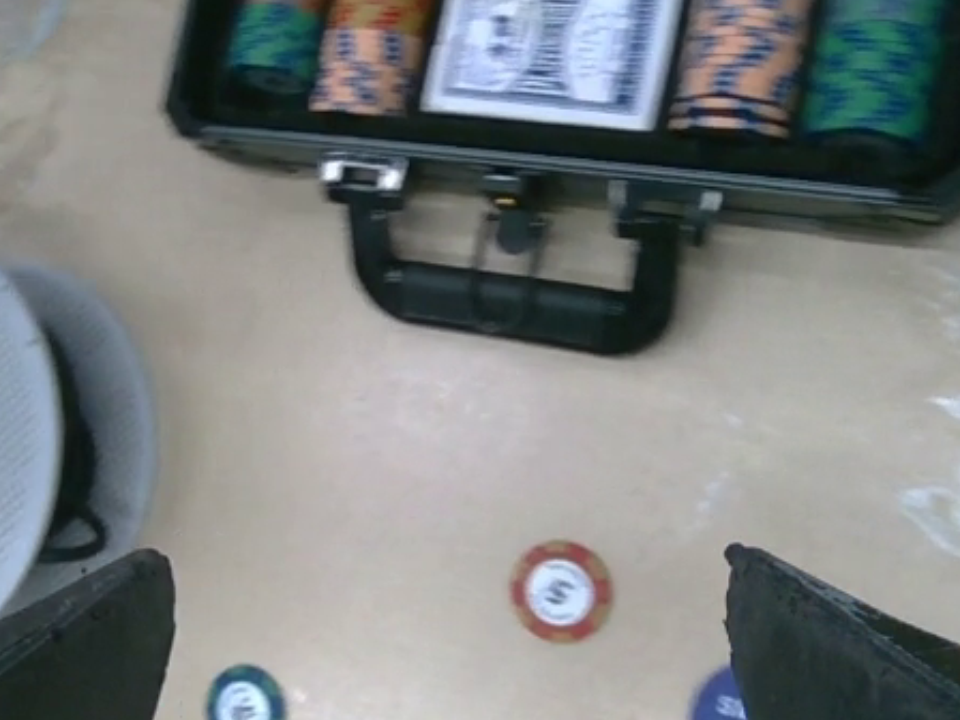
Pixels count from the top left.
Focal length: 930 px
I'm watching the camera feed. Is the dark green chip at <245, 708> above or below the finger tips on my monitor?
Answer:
below
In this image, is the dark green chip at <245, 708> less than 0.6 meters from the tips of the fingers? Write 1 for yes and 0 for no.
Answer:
1
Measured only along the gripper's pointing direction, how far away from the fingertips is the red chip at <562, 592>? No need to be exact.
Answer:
~12 centimeters
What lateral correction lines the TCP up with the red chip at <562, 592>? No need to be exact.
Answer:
4 centimeters right
